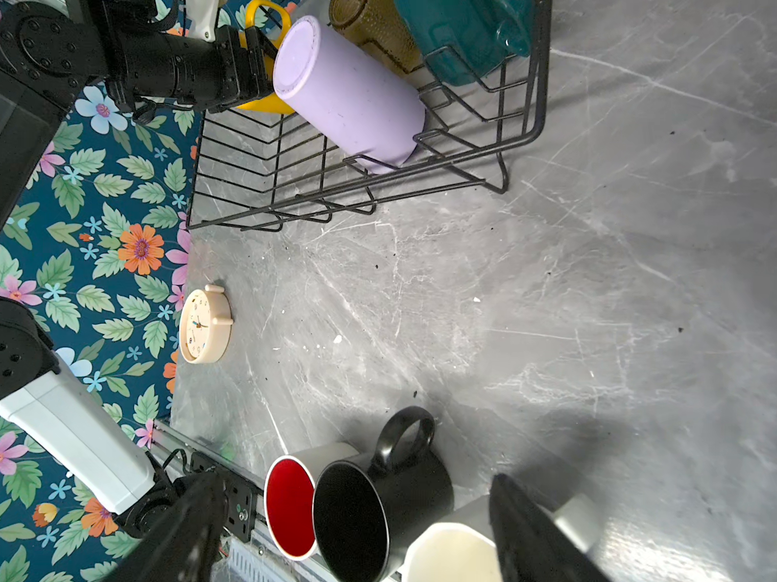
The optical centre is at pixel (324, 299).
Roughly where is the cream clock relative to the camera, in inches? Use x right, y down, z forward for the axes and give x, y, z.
(-10.2, 1.7, 23.8)
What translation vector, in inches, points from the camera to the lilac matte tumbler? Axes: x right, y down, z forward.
(0.2, -5.9, 11.3)
